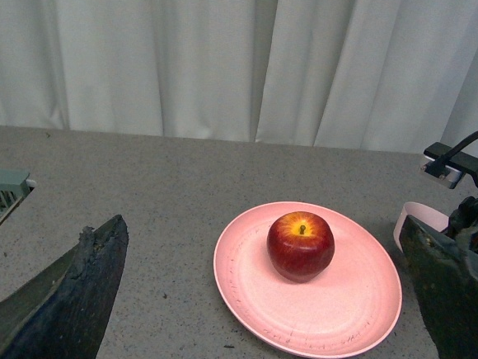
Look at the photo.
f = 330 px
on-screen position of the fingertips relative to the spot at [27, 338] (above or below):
above
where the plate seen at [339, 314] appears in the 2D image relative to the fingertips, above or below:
below
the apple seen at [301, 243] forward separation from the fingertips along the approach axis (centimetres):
20
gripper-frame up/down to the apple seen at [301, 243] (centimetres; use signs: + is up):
-20
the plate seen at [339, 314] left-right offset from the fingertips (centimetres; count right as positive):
12
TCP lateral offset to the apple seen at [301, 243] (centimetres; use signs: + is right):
7
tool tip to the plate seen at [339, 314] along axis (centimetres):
16
